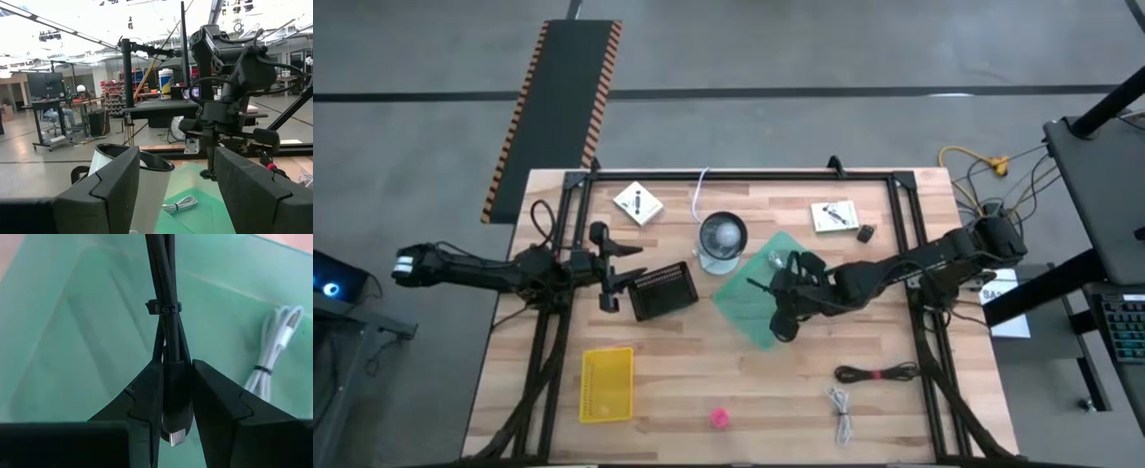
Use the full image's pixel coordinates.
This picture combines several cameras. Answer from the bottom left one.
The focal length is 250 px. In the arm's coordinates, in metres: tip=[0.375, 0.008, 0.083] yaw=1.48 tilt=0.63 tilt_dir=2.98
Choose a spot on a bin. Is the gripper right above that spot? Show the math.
Bin: pixel (53, 332)
Where the gripper would land: (180, 372)
Offset right in the picture ≈ -0.091 m
Offset up in the picture ≈ 0.042 m
Picture right, in the arm's axes = (cos(yaw), sin(yaw)) = (cos(1.48), sin(1.48)) = (0.091, 0.996)
Picture up, in the arm's axes = (-sin(yaw), cos(yaw)) = (-0.996, 0.091)
Move = offset right · picture right + offset up · picture up = -0.091 · (0.091, 0.996) + 0.042 · (-0.996, 0.091) = (-0.050, -0.087) m
New position = tip + move = (0.375, 0.008) + (-0.050, -0.087) = (0.325, -0.079) m
Length of the move = √((-0.050)² + (-0.087)²) = 0.100 m
Lined up (within 0.02 m)? 0.100 ≥ 0.02, so no
